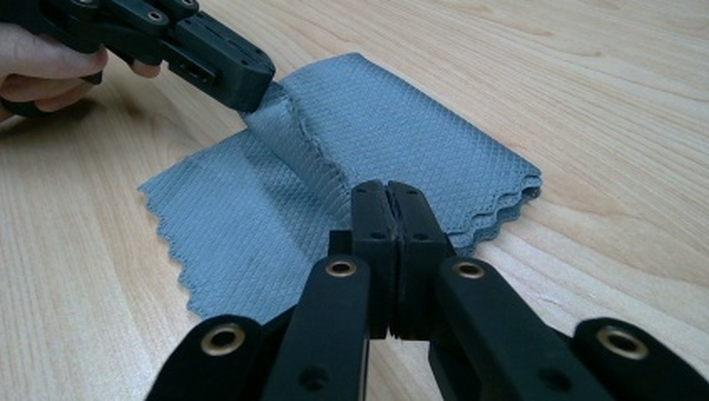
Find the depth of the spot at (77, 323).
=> Around 136 millimetres.
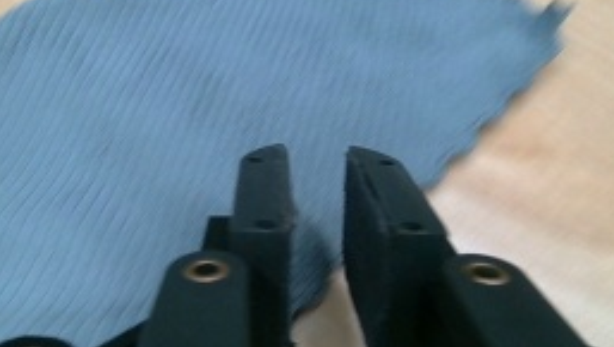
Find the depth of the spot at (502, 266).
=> Around 72 millimetres.
